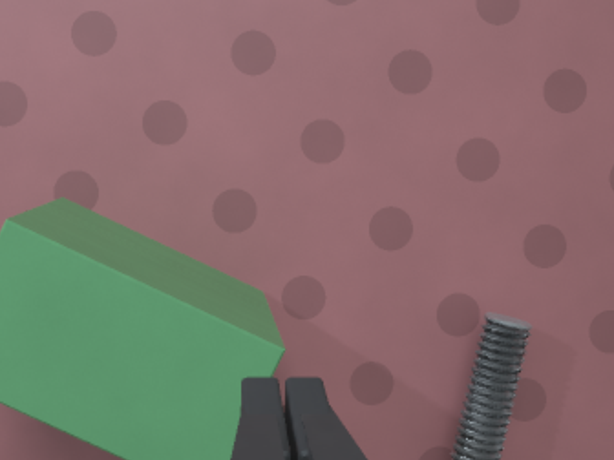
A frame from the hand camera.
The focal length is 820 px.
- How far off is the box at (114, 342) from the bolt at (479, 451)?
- 17.0 cm
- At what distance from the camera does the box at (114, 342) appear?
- 24.5 cm
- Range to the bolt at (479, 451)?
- 34.4 cm
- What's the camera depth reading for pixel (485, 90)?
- 35.2 cm
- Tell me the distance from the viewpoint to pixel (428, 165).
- 35.3 cm
